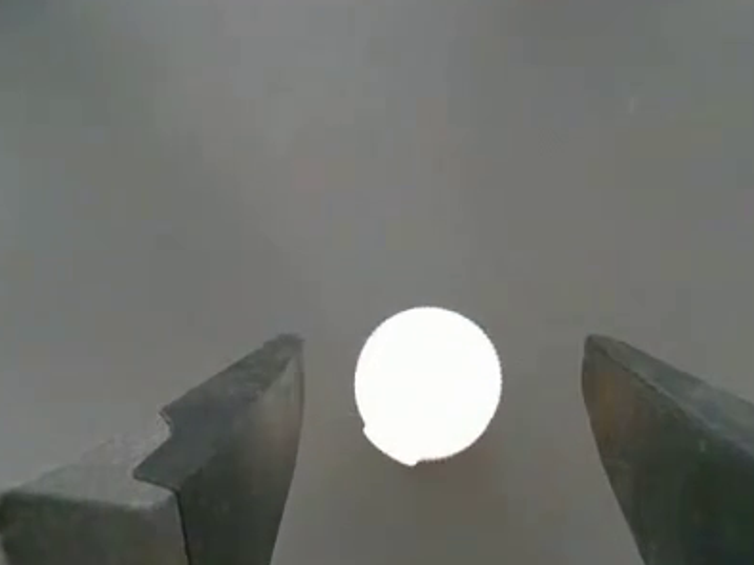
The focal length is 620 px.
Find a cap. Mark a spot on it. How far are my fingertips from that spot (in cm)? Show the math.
Where the fingertips would meet: pixel (448, 372), depth ≈ 11.0 cm
Cap: pixel (426, 382), depth ≈ 11.5 cm
Ahead = object depth - fingertip depth = 11.5 - 11.0 = 0.5 cm
Right of the fingertips ≈ -0.3 cm
Down from the fingertips ≈ 0.3 cm
Straight-line distance = √(ahead² + right² + down²) = √(0.5² + (-0.3)² + 0.3²) = 0.7 cm
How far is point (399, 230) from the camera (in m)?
0.192
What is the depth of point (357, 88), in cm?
21.0
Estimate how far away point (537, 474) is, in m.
0.165
